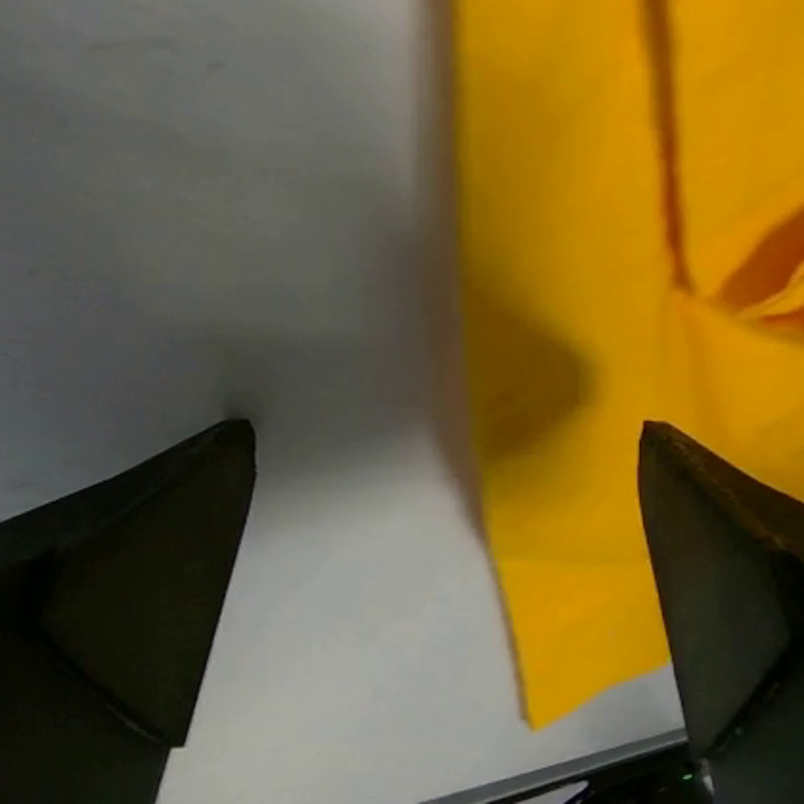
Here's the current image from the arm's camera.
**pointing line of jaws within 4 cm of the cloth at (778, 161)**
No

**Tool tip moves 7 cm along its heading. Still short of the cloth at (778, 161) afterwards?**
No

